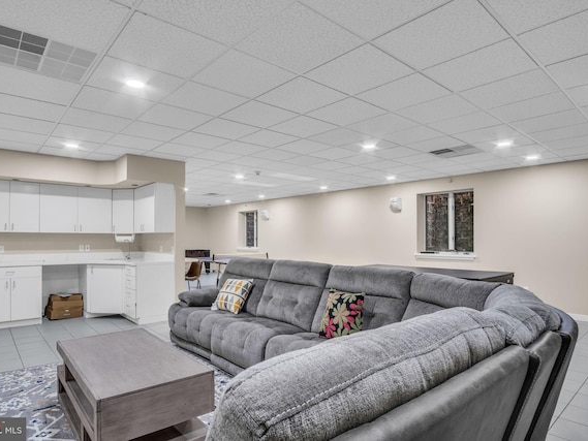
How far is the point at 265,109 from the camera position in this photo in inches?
141

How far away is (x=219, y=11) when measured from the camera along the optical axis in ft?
6.62

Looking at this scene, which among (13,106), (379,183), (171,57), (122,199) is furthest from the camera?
(379,183)

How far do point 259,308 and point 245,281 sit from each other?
1.36ft

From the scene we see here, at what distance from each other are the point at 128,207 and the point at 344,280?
14.8 feet

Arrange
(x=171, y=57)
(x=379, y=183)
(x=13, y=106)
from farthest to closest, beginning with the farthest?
(x=379, y=183)
(x=13, y=106)
(x=171, y=57)

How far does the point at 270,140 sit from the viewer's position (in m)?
4.72

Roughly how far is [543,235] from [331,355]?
6.83 meters

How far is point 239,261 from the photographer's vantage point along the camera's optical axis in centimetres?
452

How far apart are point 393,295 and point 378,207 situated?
5.85 meters

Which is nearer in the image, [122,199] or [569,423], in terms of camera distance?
[569,423]

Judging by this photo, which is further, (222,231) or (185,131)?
(222,231)

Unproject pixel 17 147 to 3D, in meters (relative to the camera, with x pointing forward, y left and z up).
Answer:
(4.91, 3.72, 0.98)

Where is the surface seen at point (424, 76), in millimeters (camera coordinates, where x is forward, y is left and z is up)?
(2890, -1000, 1105)

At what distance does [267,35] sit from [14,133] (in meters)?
3.69

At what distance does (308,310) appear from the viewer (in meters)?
3.36

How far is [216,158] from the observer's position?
5707 mm

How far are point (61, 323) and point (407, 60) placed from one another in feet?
18.5

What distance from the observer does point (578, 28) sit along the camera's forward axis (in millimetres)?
2233

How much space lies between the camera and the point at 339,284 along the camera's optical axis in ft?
10.8

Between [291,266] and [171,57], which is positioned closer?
[171,57]

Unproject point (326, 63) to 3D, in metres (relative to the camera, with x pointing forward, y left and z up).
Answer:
(2.65, -0.23, 1.12)

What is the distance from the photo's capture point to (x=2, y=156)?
16.5ft
